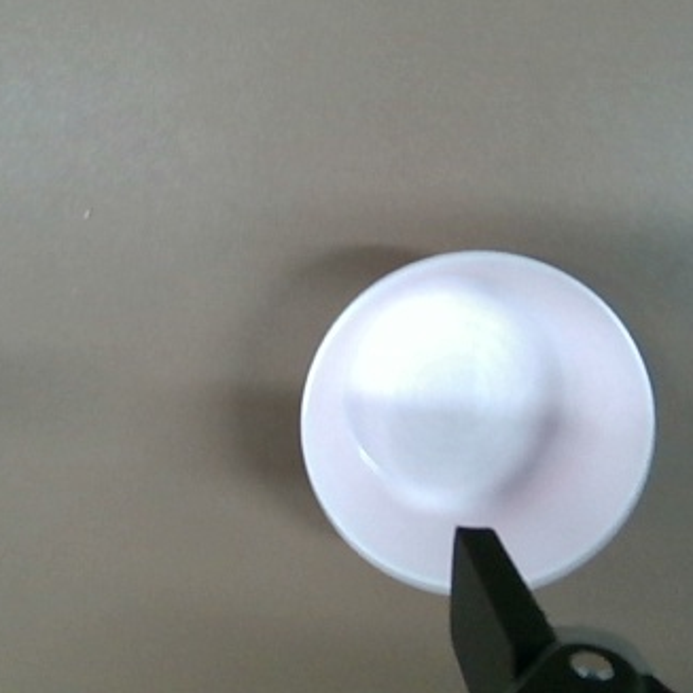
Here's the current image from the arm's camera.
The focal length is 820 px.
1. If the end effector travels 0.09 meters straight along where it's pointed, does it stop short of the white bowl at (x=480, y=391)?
Yes
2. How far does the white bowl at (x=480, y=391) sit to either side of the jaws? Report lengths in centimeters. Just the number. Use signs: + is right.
+9.3
